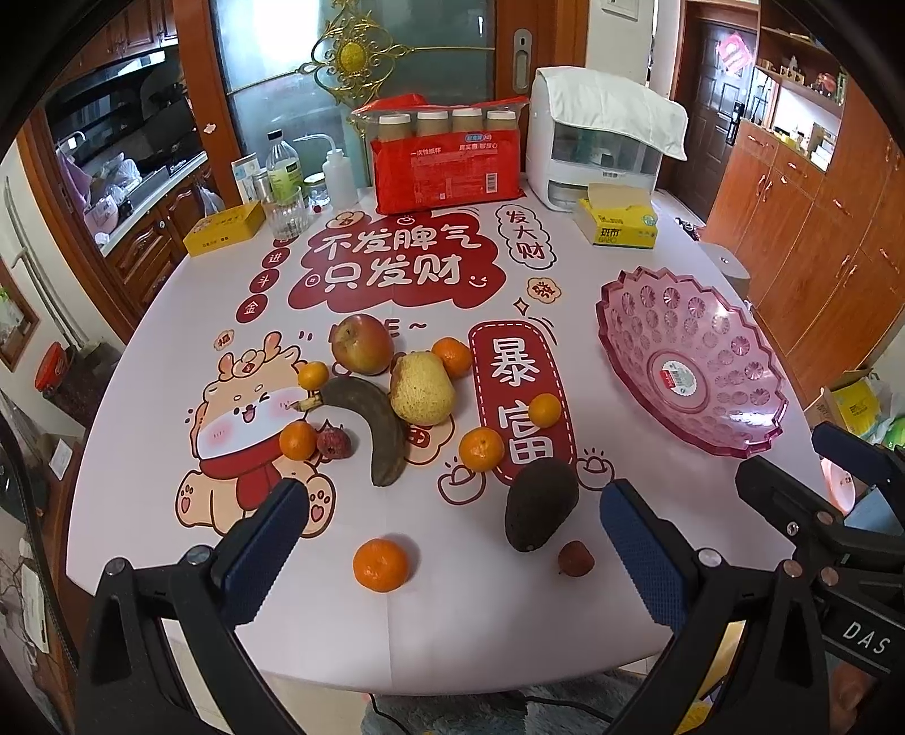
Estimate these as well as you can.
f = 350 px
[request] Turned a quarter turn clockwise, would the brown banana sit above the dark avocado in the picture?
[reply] Yes
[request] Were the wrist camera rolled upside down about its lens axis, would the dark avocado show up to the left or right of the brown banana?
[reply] Left
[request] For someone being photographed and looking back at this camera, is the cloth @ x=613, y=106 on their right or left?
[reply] Left
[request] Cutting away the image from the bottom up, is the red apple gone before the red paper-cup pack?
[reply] Yes
